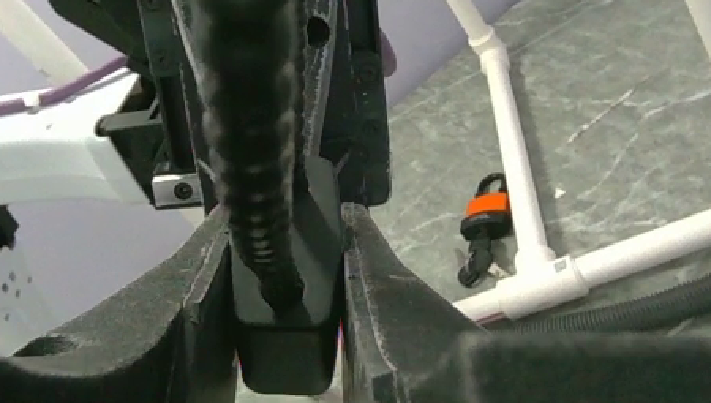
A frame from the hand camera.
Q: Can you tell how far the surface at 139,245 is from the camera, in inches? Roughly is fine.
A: From the viewpoint of this photo, the surface at 139,245 is 37 inches away.
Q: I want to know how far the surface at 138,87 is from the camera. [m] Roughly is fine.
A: The camera is separated from the surface at 138,87 by 0.34 metres.
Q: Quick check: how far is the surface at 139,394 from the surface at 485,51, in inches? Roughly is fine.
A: The real-world distance between the surface at 139,394 and the surface at 485,51 is approximately 31 inches.
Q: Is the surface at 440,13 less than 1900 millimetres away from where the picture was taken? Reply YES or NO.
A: YES.
